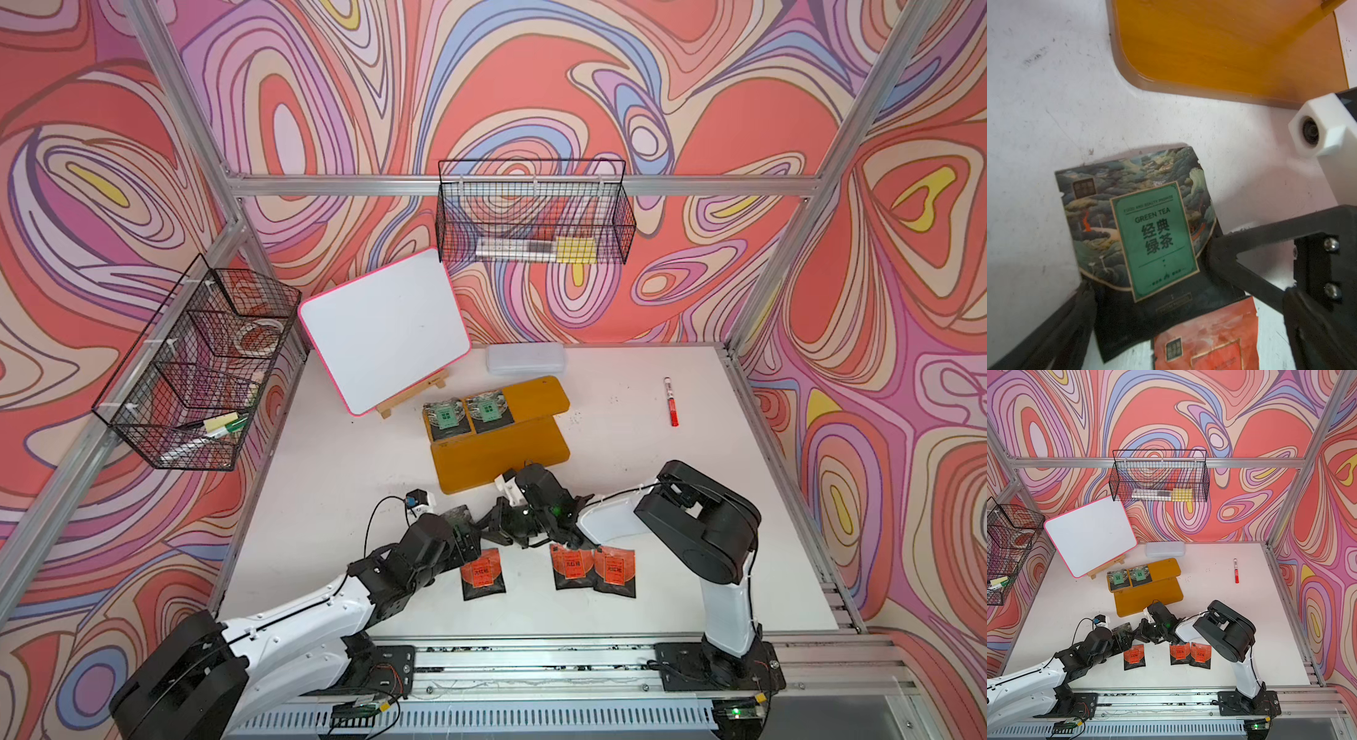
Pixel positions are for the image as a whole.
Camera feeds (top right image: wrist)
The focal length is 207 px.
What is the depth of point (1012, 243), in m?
0.085
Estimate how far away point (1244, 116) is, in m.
0.167
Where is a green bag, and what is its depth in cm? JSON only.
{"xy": [1153, 237], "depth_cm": 11.0}
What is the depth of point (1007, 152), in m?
0.087
